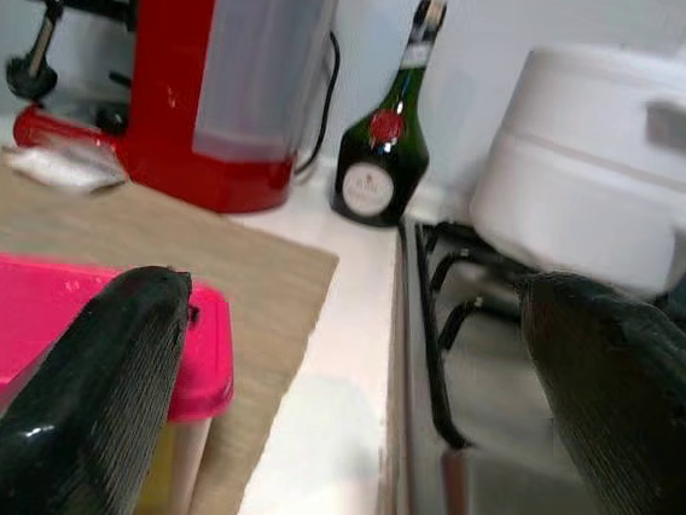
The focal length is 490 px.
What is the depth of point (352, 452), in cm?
21.5
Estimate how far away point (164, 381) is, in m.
0.09
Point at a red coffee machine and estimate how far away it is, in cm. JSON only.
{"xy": [231, 27], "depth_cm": 40.2}
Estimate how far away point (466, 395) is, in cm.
25.6
